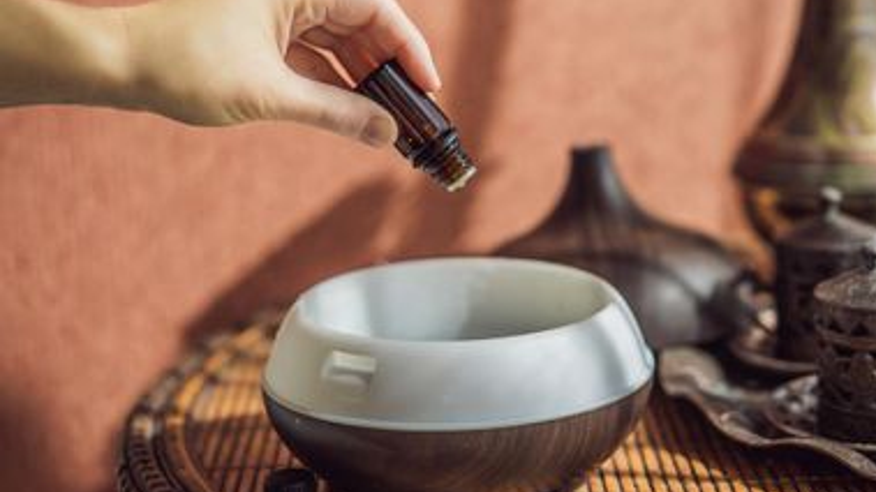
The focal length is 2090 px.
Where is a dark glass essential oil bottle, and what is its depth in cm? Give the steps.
Location: (419, 125)
Edge pixels: (377, 68), (463, 185)
Size in the image = √((463 - 377)² + (185 - 68)²) = 145 px
True size ≈ 6.3 cm
Distance from the camera = focal length × true size / size in the image = 2090 × 6.3 / 145 = 90.8 cm
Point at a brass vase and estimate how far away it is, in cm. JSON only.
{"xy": [847, 125], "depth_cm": 119.4}
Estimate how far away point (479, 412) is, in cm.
83.8
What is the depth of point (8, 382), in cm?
114.7
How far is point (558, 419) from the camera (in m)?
0.847
